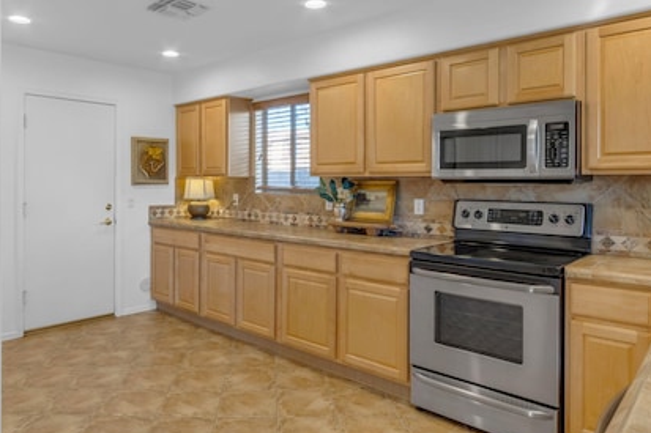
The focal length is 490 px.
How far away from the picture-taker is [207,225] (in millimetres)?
4253

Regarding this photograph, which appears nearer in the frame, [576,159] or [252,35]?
[576,159]

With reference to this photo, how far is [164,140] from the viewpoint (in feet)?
15.9

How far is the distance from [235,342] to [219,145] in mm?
1807

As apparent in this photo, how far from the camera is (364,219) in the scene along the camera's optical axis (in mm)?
3738

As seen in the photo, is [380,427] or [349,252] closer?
[380,427]

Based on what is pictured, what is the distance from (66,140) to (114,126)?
475 millimetres

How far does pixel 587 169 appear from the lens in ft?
8.65

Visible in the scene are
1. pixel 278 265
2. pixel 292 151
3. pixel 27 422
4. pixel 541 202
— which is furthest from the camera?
pixel 292 151

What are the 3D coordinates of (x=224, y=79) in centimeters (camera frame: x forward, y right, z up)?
(440, -94, 127)

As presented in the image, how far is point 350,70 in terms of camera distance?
11.5 feet

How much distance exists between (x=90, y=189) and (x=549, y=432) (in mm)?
3918

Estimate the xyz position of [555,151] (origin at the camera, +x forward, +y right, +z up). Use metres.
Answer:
(2.67, 1.17, 0.34)

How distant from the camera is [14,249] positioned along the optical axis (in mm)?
3792

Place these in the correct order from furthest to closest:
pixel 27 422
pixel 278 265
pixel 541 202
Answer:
pixel 278 265, pixel 541 202, pixel 27 422

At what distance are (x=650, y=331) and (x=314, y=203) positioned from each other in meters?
2.57

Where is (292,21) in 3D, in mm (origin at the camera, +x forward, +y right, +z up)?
(3405, -243, 1377)

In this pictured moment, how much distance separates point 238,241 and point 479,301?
195cm

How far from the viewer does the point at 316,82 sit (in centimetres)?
372

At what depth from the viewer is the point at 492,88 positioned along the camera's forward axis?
2.91 m

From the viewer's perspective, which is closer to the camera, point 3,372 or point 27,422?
point 27,422

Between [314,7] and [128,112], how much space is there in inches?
92.0

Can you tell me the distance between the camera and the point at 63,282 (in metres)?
4.14
